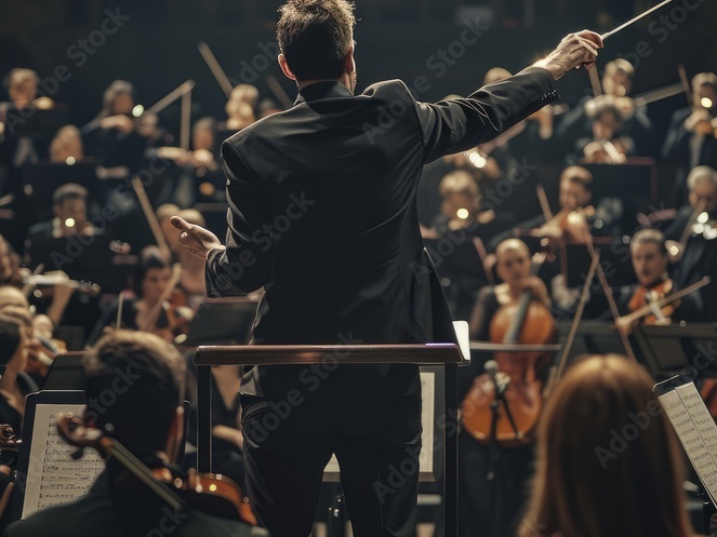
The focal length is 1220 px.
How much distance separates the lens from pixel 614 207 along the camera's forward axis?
8148 millimetres

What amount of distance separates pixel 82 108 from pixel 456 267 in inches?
224

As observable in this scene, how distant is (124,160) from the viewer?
29.4ft

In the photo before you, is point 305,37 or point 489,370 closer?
point 305,37

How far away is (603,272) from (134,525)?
17.9 ft

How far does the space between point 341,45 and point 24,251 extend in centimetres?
615

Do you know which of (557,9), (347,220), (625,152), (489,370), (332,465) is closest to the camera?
(347,220)

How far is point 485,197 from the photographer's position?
8375mm

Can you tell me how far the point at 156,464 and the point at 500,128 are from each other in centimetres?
99

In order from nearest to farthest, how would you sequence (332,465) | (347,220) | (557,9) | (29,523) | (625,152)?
(29,523)
(347,220)
(332,465)
(625,152)
(557,9)

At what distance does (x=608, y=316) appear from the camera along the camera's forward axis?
685 centimetres

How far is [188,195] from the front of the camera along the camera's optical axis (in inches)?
339

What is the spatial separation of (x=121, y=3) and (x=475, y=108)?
10385 mm

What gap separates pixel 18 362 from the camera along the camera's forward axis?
501 cm

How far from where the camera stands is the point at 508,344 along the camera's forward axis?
6.16 meters

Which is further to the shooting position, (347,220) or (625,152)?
(625,152)

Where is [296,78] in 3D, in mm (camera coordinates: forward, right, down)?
(2393, -122, -375)

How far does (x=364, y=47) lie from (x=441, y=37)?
2.58ft

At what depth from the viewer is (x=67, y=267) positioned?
7.16 meters

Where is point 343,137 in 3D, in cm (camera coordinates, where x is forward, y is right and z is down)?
(228, -3, -25)

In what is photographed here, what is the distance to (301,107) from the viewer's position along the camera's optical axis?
2327mm

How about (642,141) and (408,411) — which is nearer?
(408,411)

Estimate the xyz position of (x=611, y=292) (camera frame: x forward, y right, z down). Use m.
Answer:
(6.89, 1.43, 0.13)
